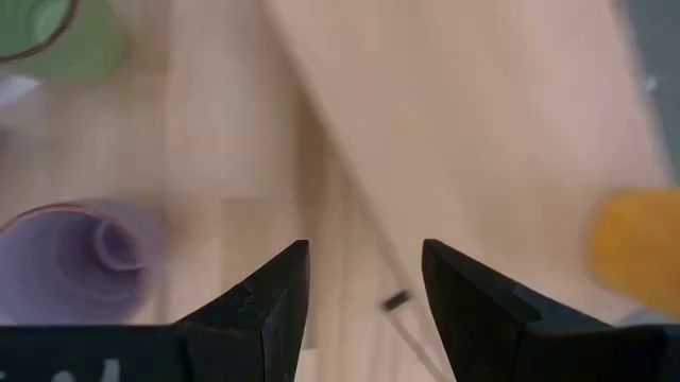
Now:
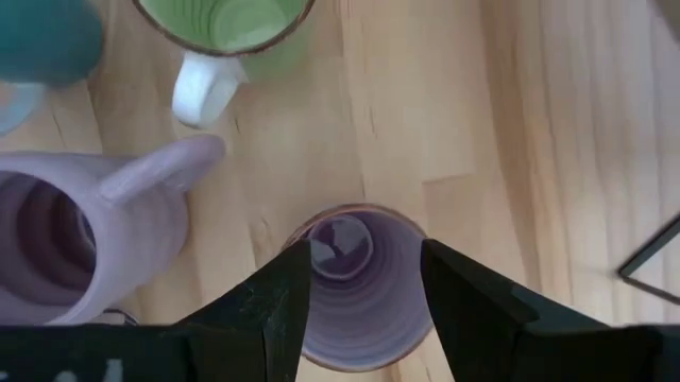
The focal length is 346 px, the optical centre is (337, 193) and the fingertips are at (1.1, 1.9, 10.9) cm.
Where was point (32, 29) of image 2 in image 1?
out of view
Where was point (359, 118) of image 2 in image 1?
[170, 131]
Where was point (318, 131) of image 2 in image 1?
[129, 134]
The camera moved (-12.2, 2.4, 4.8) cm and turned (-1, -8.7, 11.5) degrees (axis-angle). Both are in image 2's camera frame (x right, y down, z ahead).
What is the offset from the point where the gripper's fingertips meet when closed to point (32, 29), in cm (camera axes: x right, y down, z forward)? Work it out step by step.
Match in image 1: out of view, so can't triangulate
Estimated depth ≈ 18.0 cm
Right of the camera ≈ -16.0 cm
Down from the camera ≈ -8.7 cm
Offset = (right, down, depth) - fingertips = (-16.0, -8.7, 18.0) - (1.1, 1.9, 10.9) = (-17.1, -10.6, 7.1) cm
Would the fingertips close on that exact spot? no
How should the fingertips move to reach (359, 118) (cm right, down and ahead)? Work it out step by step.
Match in image 1: (170, 131)
Lens distortion: small
Without the rotation = (170, 131) rotated by (1, 8.7, -11.5) degrees = (221, 156)
Disparity in x = 221 - 359 = -138 px
Pixels from centre = 221 - 337 = -116 px
Depth = (focal length * move right - pixels from centre * move ahead) / disparity = (346 * (-12.2) - (-116) * 4.8) / (-138) = (-4221.2 - (-556.8)) / (-138) = -3664.4 / (-138) = 26.6 cm
Right of the camera = (x - centre x) * depth / focal length = (359 - 337) * 26.6 / 346 = 1.7 cm
Down from the camera = (y - centre y) * depth / focal length = (118 - 193) * 26.6 / 346 = -5.8 cm
Offset = (right, down, depth) - fingertips = (1.7, -5.8, 26.6) - (1.1, 1.9, 10.9) = (0.6, -7.7, 15.7) cm
Would the fingertips close on that exact spot? no
